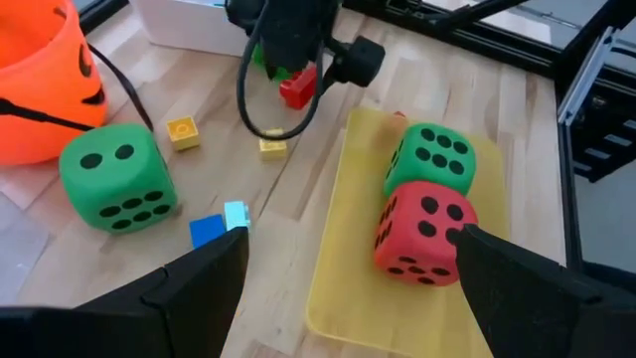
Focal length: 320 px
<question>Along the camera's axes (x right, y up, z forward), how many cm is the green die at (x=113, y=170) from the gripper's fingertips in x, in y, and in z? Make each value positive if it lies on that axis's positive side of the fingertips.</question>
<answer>(-19.3, 2.9, 17.3)</answer>
